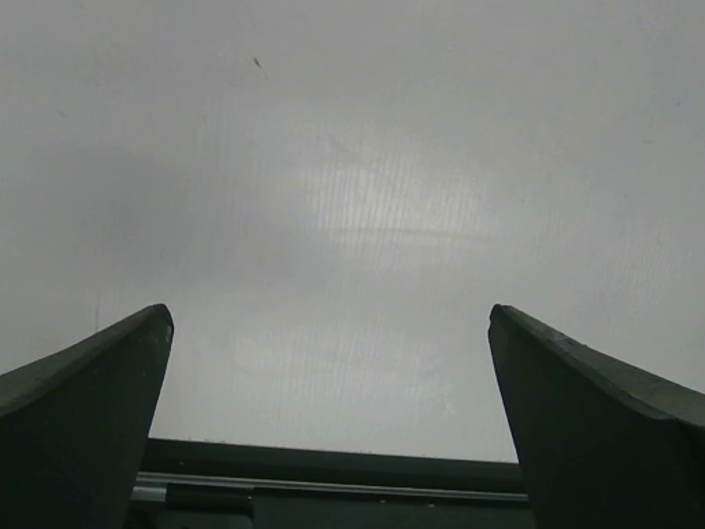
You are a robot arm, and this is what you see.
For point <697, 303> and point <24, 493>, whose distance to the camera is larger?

point <697, 303>

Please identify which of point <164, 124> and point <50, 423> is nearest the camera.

point <50, 423>

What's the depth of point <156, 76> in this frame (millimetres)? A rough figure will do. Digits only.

342

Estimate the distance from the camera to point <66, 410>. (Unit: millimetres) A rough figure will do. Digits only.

91

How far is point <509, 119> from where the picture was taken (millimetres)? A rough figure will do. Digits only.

389

